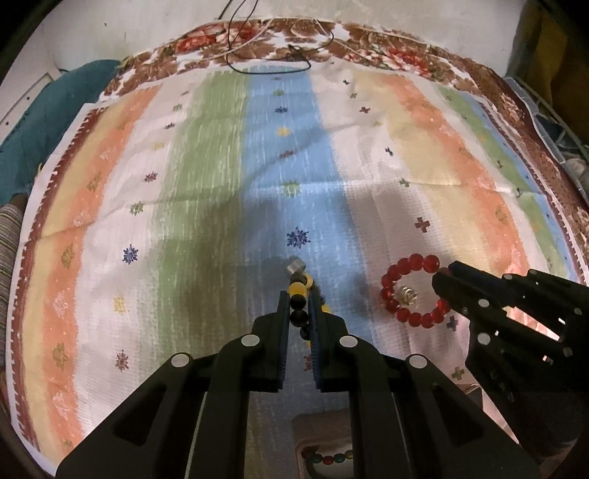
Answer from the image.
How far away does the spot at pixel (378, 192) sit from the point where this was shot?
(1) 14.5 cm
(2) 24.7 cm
(2) 24.7 cm
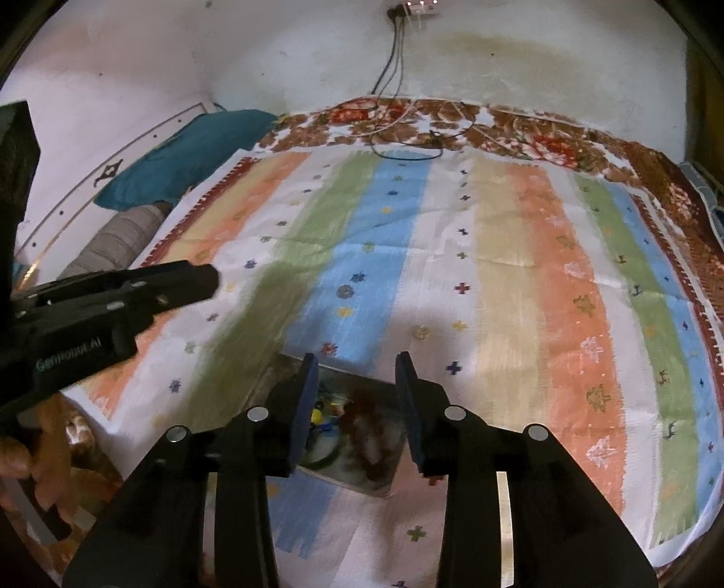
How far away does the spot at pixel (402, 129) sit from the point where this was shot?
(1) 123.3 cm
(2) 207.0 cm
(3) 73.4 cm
(3) 73.4 cm
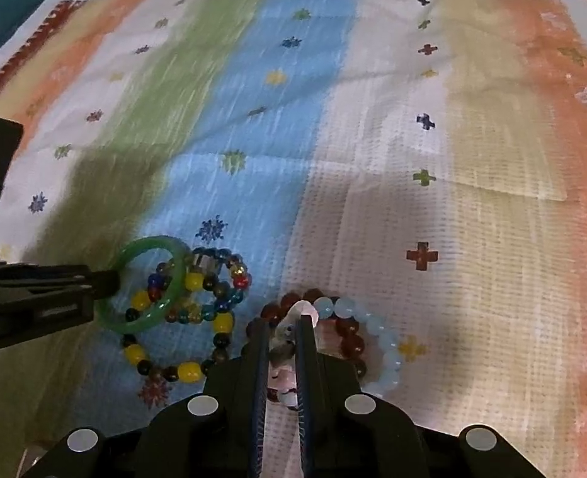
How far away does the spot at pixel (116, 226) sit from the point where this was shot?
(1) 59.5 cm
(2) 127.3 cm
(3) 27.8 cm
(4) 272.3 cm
(3) 27.8 cm
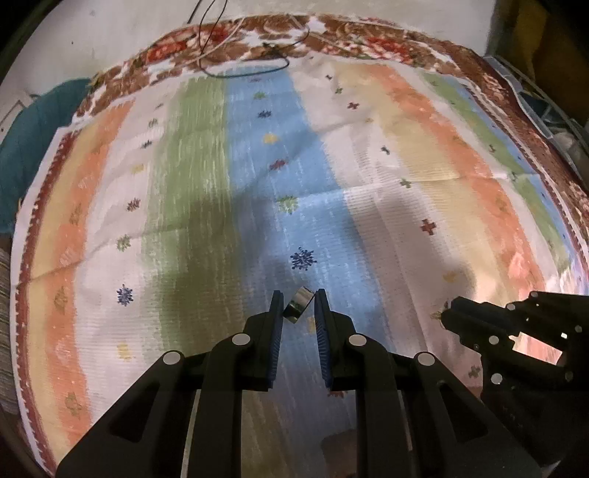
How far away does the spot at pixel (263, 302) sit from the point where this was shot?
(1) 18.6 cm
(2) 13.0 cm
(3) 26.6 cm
(1) 18.6 cm
